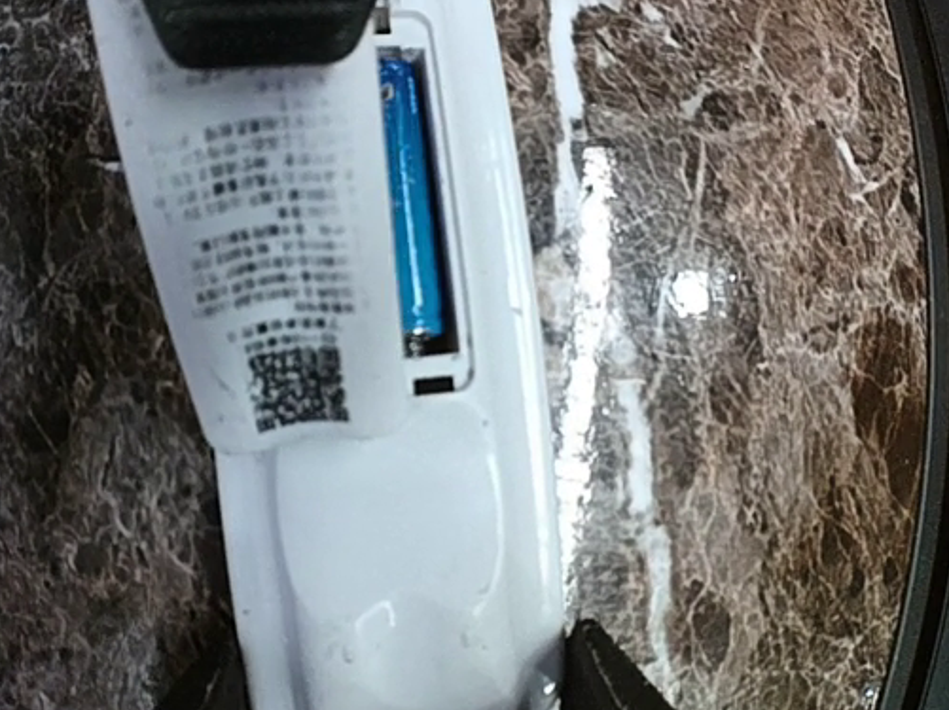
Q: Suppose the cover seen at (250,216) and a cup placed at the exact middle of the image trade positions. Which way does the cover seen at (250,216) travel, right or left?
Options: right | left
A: right
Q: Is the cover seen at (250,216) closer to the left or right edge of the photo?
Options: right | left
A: left
